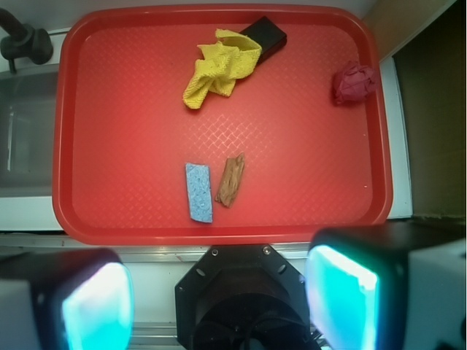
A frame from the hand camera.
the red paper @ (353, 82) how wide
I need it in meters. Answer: 0.050 meters
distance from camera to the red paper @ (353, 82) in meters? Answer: 0.275 meters
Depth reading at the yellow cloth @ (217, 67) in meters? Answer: 0.277 meters
